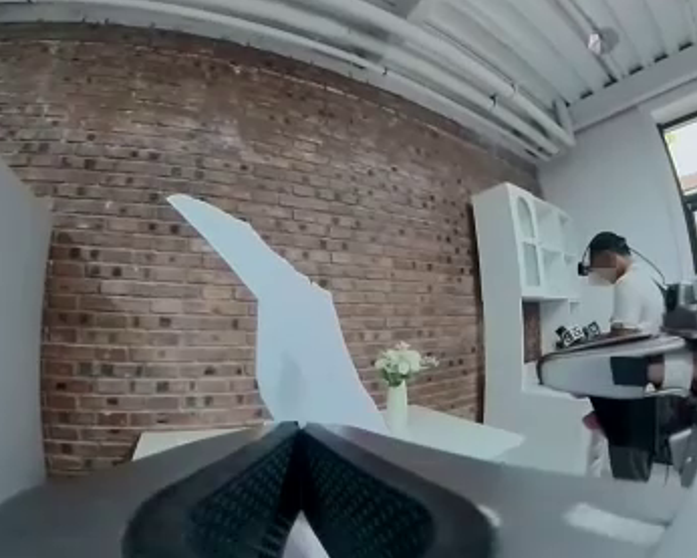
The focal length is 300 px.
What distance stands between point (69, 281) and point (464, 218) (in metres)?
2.116

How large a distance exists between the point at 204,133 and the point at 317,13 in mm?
867

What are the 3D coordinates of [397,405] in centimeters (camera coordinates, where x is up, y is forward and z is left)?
(-45.6, 105.0, -18.4)

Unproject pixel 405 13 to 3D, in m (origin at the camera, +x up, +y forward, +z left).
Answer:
(1.496, 1.397, -0.369)

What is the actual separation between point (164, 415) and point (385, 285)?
113.0cm

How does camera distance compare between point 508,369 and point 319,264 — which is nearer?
point 319,264

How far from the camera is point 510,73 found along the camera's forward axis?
81.52 inches

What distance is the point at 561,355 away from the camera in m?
0.201

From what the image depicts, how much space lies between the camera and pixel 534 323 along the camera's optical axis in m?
2.150

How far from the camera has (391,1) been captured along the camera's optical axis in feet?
4.694

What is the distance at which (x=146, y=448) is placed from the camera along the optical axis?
74.7 cm

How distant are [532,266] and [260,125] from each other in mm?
1702

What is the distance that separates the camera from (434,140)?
6.371 feet

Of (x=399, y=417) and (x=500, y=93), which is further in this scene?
(x=500, y=93)

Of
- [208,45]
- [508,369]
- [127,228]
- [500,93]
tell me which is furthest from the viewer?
[500,93]

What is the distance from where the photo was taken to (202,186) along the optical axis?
43.48 inches

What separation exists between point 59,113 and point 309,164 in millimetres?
1136

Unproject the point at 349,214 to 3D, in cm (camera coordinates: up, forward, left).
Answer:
(31.4, 145.9, -0.8)

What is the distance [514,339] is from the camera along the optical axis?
1.604m

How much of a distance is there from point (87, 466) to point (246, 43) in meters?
2.054

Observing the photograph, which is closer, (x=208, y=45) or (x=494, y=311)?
(x=208, y=45)

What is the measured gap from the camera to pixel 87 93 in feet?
2.877

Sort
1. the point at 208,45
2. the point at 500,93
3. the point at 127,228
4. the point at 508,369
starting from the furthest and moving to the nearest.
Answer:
the point at 500,93 > the point at 508,369 > the point at 208,45 > the point at 127,228
